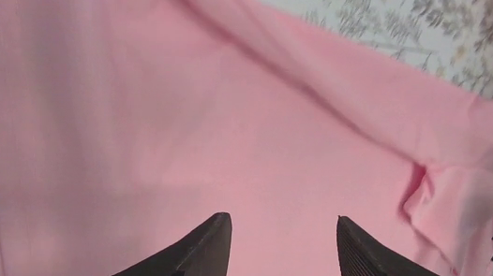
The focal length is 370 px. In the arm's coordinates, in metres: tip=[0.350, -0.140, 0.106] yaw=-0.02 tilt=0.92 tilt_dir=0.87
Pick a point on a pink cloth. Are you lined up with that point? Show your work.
Pink cloth: pixel (161, 101)
Spot straight below the gripper: (187, 186)
Gap right in the picture ≈ -0.013 m
Gap up in the picture ≈ 0.049 m
Picture right, in the arm's axes = (cos(yaw), sin(yaw)) = (cos(-0.02), sin(-0.02)) = (1.000, -0.020)
Picture up, in the arm's axes = (-sin(yaw), cos(yaw)) = (0.020, 1.000)
Move = gap right × picture right + gap up × picture up = -0.013 × (1.000, -0.020) + 0.049 × (0.020, 1.000) = (-0.012, 0.049) m
New position = tip + move = (0.350, -0.140) + (-0.012, 0.049) = (0.338, -0.091) m
Distance to move = √((-0.012)² + 0.049²) = 0.050 m
Lined up (within 0.02 m)? 0.050 ≥ 0.02, so no
